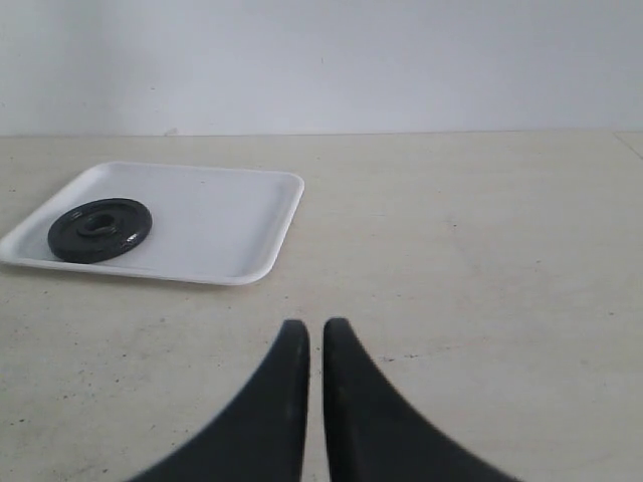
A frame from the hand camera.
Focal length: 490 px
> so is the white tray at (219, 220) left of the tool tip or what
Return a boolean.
true
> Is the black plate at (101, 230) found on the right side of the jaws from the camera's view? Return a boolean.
false
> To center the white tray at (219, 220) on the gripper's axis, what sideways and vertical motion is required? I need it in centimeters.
The sideways and vertical offset from the gripper's axis to the white tray at (219, 220) is 9.7 cm to the left and 10.4 cm down.
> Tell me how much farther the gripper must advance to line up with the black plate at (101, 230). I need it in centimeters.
That'd be 33.1 cm.
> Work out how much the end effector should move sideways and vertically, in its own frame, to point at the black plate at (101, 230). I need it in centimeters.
Move the gripper 19.8 cm to the left and 9.9 cm down.
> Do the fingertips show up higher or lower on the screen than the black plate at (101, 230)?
The fingertips are lower in the image.
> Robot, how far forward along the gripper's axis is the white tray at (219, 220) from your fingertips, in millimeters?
About 369 mm along the axis.
